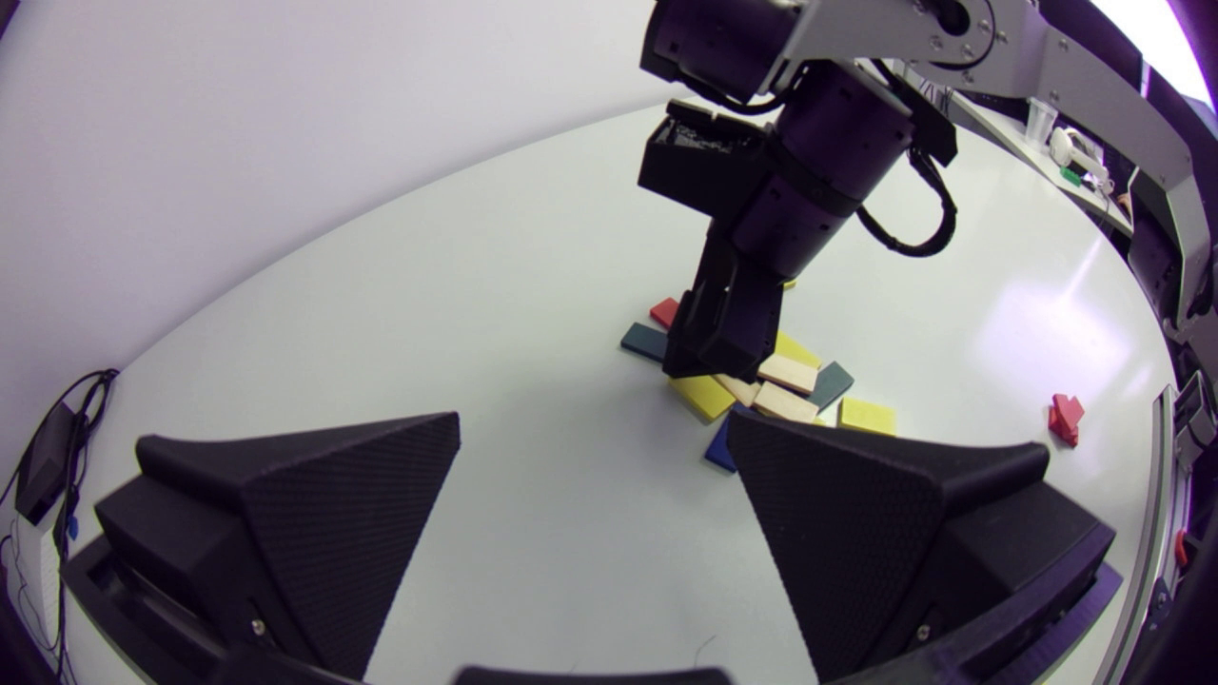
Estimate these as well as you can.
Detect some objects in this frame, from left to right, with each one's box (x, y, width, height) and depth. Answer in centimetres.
blue block: [620, 323, 47, 39]; 29.7 cm
yellow block: [669, 376, 66, 46]; 26.3 cm
blue block: [704, 403, 47, 70]; 23.3 cm
beige wooden block: [713, 374, 48, 33]; 25.9 cm
beige wooden block: [753, 382, 65, 42]; 24.7 cm
beige wooden block: [757, 354, 60, 42]; 25.5 cm
yellow block: [774, 331, 46, 38]; 28.1 cm
blue block: [807, 362, 47, 48]; 25.5 cm
yellow block: [837, 397, 58, 38]; 23.5 cm

